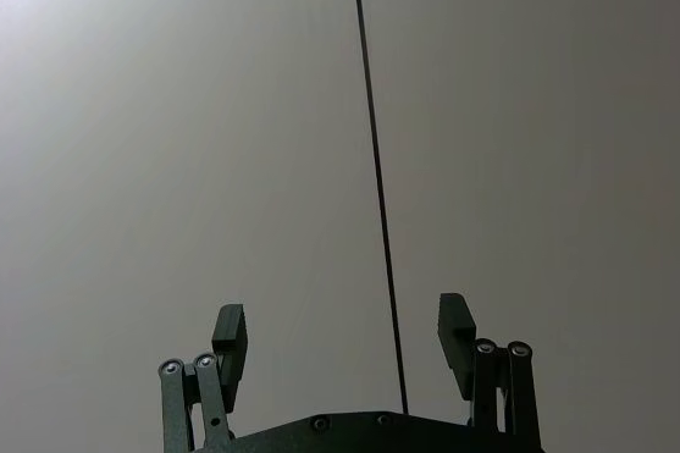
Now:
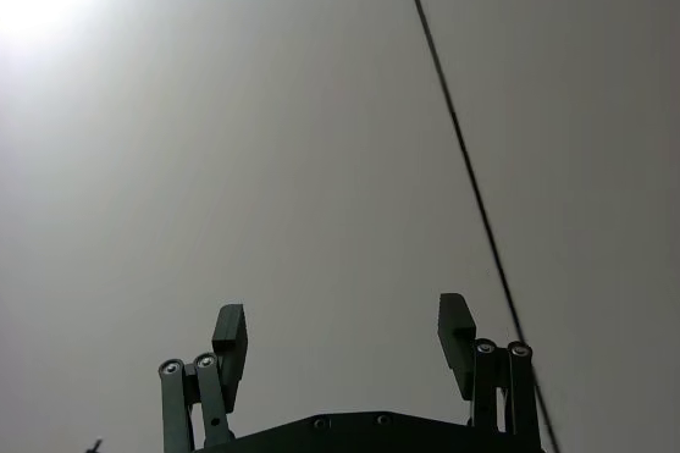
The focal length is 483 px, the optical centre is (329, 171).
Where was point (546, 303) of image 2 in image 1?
[425, 303]
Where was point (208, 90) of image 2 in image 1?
[150, 56]
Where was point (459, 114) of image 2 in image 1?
[381, 122]
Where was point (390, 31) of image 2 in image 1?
[333, 35]
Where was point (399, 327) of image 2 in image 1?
[292, 310]
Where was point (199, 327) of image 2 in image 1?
[96, 287]
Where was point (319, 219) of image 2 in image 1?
[235, 198]
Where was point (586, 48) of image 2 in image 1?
[496, 85]
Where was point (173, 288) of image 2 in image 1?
[77, 245]
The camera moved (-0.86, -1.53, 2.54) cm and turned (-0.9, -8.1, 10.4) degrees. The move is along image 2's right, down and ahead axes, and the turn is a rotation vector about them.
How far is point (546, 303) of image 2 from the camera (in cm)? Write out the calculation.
Match in image 1: (425, 303)
Lens distortion: small
With the camera's turn undone = (425, 303) rotated by (0.9, 8.1, -10.4) degrees = (521, 274)
Parallax in y = 274 - 303 = -29 px
Pixels from centre = 274 - 171 = 103 px
Depth = (focal length * move down - pixels from centre * move ahead) / parallax = (483 * (-1.53) - 103 * 2.54) / (-29) = (-738.99 - 261.62) / (-29) = -1000.61 / (-29) = 34.5 cm
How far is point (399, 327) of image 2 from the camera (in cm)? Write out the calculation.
Match in image 1: (292, 310)
Lens distortion: small
With the camera's turn undone = (292, 310) rotated by (0.9, 8.1, -10.4) degrees = (385, 300)
Parallax in y = 300 - 327 = -27 px
Pixels from centre = 300 - 171 = 129 px
Depth = (focal length * move down - pixels from centre * move ahead) / parallax = (483 * (-1.53) - 129 * 2.54) / (-27) = (-738.99 - 327.66) / (-27) = -1066.65 / (-27) = 39.5 cm
